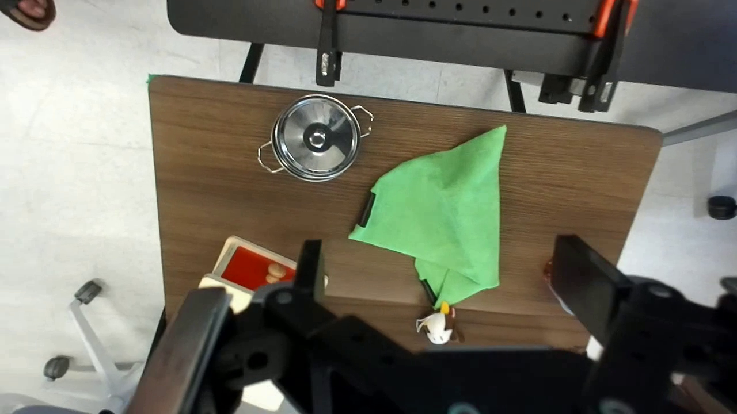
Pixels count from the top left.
Input: Depth estimate for the spot at pixel (153, 200), please. Measure in millimetres. Leave out the unit.
Output: 1296
Input: Give the depth of the pot located at (315, 177) relative to the camera. Measure in millimetres. Leave out the unit.
Output: 498
Input: the small toy bird located at (436, 329) vs the lid located at (331, 153), which is further away
Output: small toy bird
